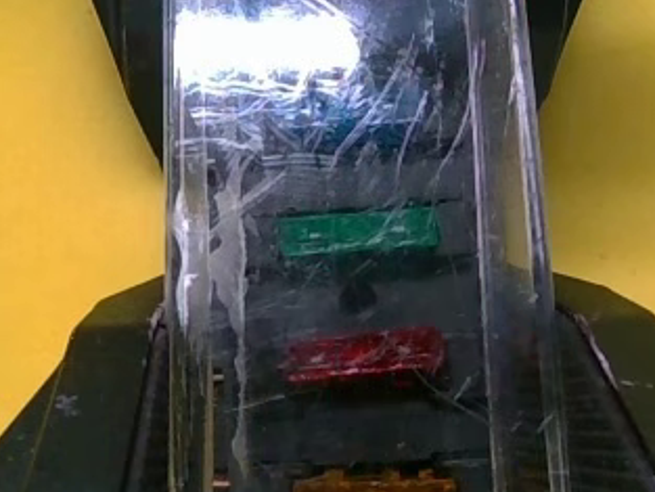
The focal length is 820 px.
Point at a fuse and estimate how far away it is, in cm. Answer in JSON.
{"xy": [390, 227], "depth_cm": 9.5}
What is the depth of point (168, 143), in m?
0.10
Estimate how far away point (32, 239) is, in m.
0.14
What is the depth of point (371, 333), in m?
0.09
